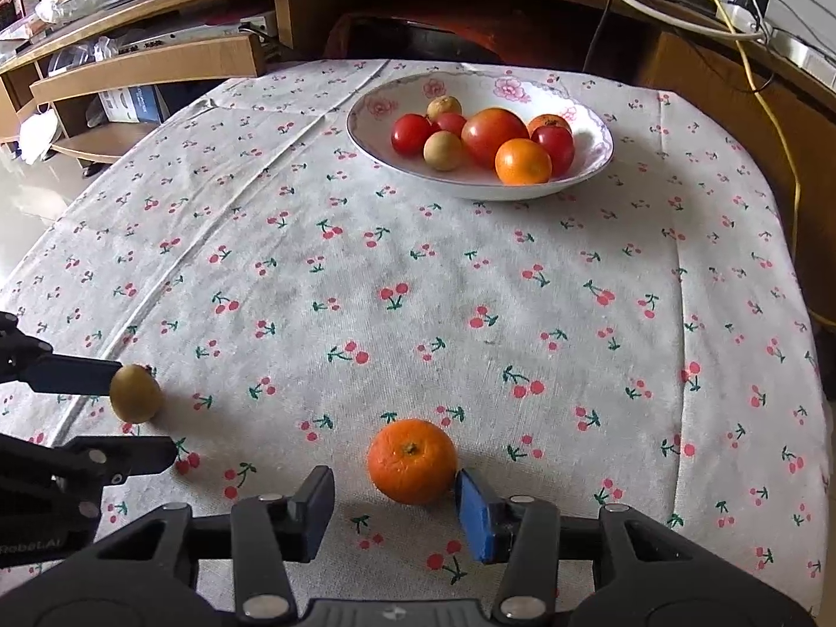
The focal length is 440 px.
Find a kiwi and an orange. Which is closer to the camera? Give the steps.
Kiwi: pixel (136, 392), depth ≈ 17.4 cm
Orange: pixel (413, 460), depth ≈ 13.6 cm
Depths: 13.6 < 17.4
Closer to the camera: orange
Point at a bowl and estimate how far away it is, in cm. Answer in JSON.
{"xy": [597, 162], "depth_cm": 22.9}
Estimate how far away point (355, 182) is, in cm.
27.3
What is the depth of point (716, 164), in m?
0.273
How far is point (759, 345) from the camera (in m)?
0.188
